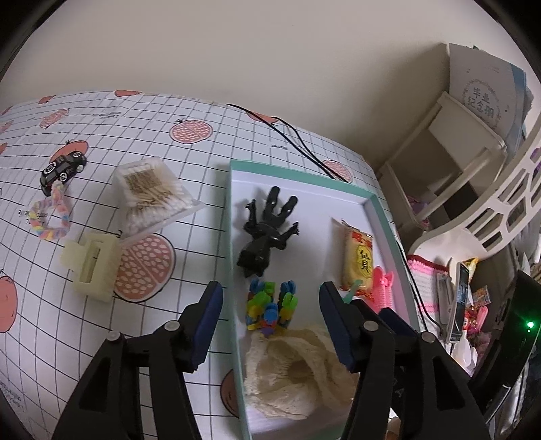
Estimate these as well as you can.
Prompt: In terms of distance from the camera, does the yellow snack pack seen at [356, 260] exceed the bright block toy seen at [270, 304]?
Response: yes

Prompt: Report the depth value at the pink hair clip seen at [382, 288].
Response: I'd estimate 207 millimeters.

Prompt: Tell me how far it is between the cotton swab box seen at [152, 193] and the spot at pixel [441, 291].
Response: 502 millimeters

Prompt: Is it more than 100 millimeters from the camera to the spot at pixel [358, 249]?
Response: yes

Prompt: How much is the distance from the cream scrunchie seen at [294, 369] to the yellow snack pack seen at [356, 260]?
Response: The distance is about 126 millimeters.

